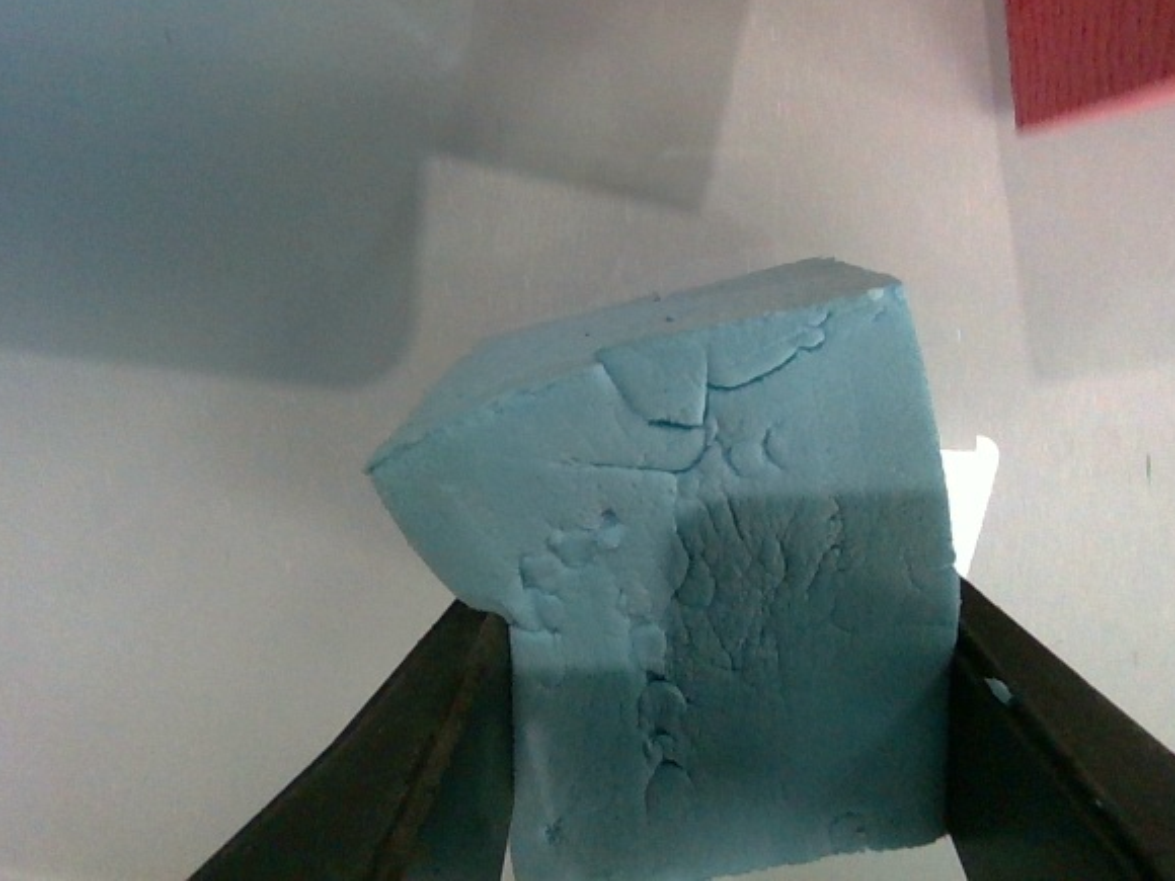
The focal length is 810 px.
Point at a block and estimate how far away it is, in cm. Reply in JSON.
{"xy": [685, 485], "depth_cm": 8.0}
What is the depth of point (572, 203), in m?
0.143
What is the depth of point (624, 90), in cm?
13.8
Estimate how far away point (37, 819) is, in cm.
17.5
